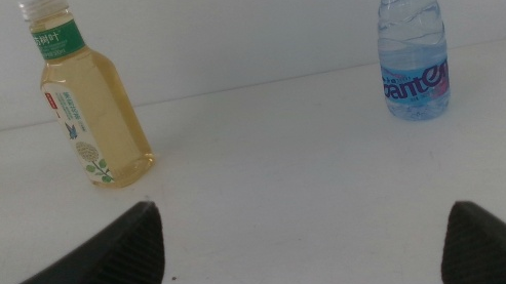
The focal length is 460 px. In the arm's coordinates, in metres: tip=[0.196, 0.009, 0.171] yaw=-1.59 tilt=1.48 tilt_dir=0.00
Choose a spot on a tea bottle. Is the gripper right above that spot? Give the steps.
Tea bottle: pixel (89, 96)
Going straight down, the gripper lands: below the picture
Error right in the picture ≈ -0.204 m
Error up in the picture ≈ 0.313 m
Picture right, in the arm's axes = (cos(yaw), sin(yaw)) = (cos(-1.59), sin(-1.59)) = (-0.019, -1.000)
Picture up, in the arm's axes = (-sin(yaw), cos(yaw)) = (1.000, -0.019)
Move = error right × picture right + error up × picture up = -0.204 × (-0.019, -1.000) + 0.313 × (1.000, -0.019) = (0.317, 0.198) m
Target = tip + move = (0.196, 0.009) + (0.317, 0.198) = (0.513, 0.207) m
Length of the move = √(0.317² + 0.198²) = 0.374 m
Lined up (within 0.02 m)? 0.374 ≥ 0.02, so no
